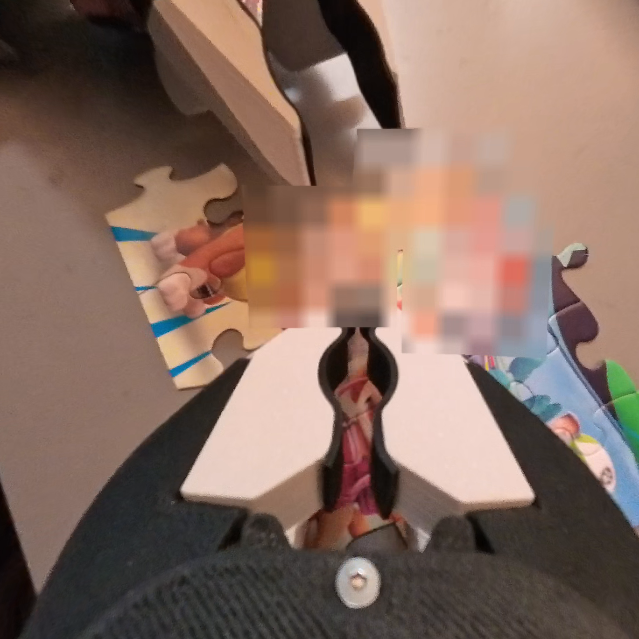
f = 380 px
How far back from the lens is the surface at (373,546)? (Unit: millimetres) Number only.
147
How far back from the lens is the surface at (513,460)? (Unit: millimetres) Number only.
66
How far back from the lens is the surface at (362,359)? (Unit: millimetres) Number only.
160
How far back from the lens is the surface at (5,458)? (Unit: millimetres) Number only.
169
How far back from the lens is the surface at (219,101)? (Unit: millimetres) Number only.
115
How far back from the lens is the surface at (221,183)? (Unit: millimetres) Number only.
182
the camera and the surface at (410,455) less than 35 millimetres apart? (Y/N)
N
